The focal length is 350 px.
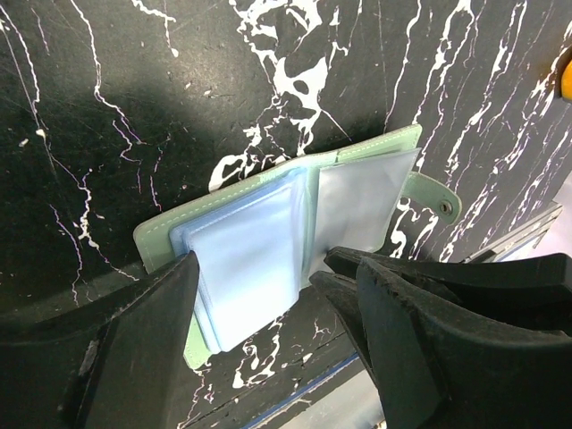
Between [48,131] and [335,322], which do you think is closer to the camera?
[48,131]

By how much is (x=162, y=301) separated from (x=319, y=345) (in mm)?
243

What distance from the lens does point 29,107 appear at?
0.099m

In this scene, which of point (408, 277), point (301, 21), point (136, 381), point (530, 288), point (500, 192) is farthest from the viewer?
point (500, 192)

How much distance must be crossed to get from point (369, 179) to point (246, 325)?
0.359ft

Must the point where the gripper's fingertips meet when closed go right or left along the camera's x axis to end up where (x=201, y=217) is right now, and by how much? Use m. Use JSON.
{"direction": "left", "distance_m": 0.031}

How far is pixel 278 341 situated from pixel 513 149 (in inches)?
10.79

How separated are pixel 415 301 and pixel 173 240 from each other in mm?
95

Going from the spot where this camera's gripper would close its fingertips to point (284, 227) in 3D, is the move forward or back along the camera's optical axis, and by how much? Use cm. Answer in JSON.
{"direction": "forward", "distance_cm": 2.9}

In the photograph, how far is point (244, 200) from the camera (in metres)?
0.155

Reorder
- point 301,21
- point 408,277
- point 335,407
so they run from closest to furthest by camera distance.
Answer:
1. point 301,21
2. point 408,277
3. point 335,407

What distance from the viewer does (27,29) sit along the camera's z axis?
8.9cm

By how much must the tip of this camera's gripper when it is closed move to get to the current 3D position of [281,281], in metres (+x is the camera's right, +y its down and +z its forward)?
(0.003, 0.018, 0.054)

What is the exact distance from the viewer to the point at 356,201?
0.673ft

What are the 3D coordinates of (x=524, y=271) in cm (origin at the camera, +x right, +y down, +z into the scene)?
(11.8, 2.6, 16.7)

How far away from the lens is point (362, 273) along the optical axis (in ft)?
0.443

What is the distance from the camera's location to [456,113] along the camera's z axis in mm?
229

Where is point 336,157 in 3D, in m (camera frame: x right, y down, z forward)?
(0.029, -0.030, 0.176)

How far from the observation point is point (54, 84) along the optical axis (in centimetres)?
9.9

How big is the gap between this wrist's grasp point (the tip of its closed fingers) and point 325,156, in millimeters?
59

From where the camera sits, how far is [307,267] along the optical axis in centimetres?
21.5

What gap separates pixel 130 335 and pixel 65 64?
0.253 ft

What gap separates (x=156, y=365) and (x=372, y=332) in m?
0.071

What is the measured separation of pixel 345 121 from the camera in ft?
0.573

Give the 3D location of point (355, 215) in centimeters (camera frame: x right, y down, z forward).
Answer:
(4.6, -0.1, 21.4)

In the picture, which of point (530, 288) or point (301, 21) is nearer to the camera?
point (301, 21)
